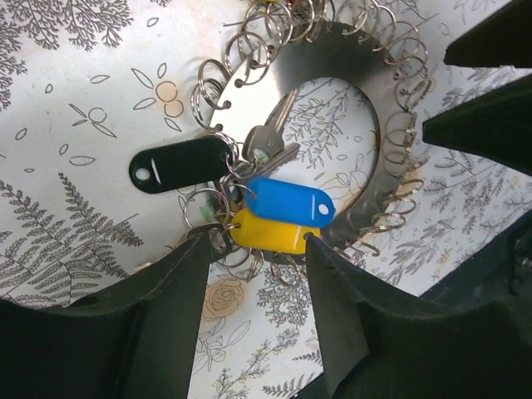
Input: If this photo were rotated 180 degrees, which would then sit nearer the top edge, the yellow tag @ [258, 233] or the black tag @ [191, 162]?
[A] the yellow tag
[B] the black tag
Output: [A]
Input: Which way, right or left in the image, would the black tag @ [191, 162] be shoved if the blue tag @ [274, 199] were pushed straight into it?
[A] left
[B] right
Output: [A]
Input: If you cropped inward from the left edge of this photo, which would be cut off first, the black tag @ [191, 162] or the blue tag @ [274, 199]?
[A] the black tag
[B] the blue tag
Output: [A]
